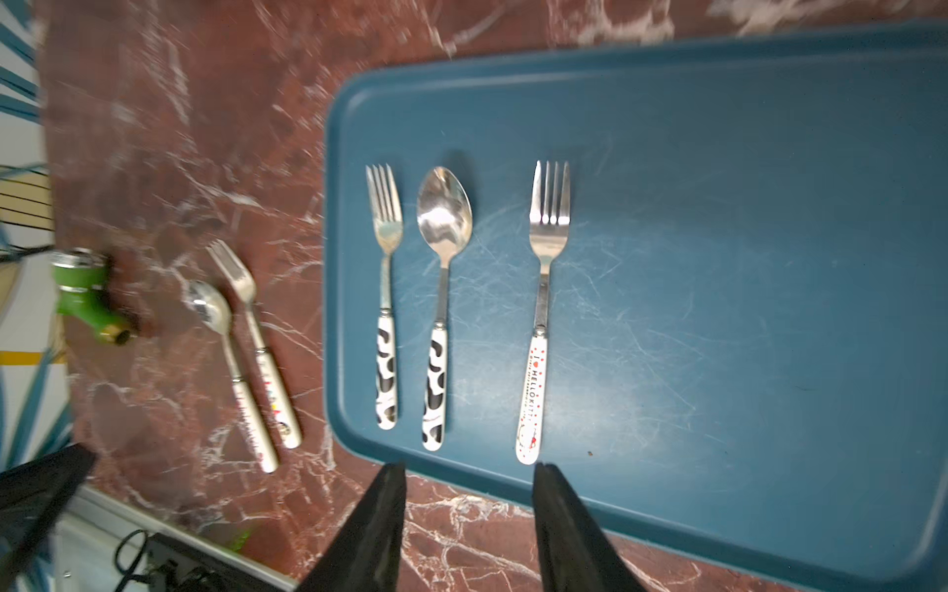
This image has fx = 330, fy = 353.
> If you stood in front of the camera looking at it, would the tray at (718, 256) be on your right?
no
> To slip past the tray at (718, 256) without contact, should the gripper travel along the right or left part of the frame?
left
